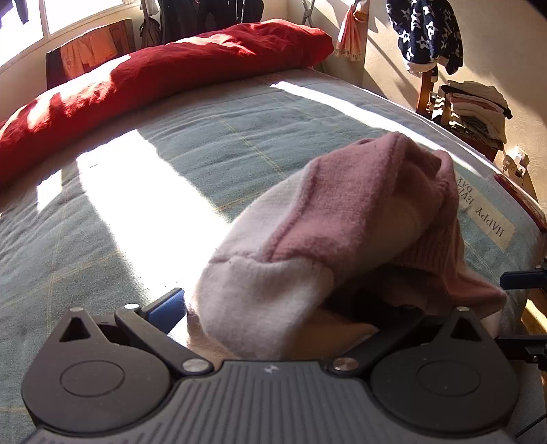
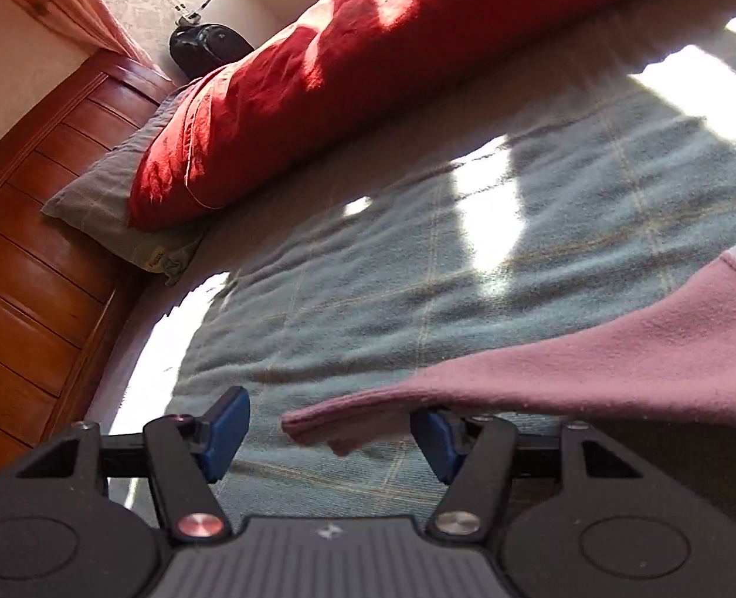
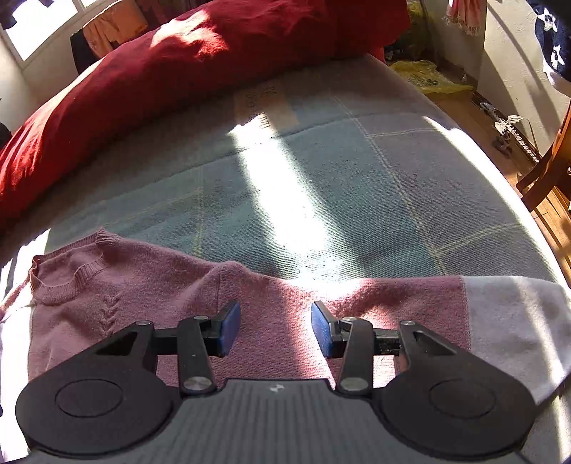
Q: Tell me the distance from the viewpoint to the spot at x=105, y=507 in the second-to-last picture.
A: 5.7 cm.
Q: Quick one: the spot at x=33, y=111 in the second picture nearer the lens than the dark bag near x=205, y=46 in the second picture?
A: Yes.
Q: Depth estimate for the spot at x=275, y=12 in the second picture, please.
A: 192.4 cm.
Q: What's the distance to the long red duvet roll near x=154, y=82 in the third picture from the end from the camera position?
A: 52.0 cm.
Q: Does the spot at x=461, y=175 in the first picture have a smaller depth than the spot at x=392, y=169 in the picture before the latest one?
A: Yes.
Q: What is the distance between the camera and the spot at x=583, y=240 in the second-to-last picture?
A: 24.1 cm.
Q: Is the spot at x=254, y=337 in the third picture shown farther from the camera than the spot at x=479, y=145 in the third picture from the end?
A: No.
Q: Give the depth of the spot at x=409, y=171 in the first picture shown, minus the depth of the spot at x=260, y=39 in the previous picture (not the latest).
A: -162.4 cm.
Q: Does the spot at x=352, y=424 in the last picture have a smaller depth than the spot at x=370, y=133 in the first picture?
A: Yes.
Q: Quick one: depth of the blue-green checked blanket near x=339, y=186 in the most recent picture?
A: 23.1 cm.
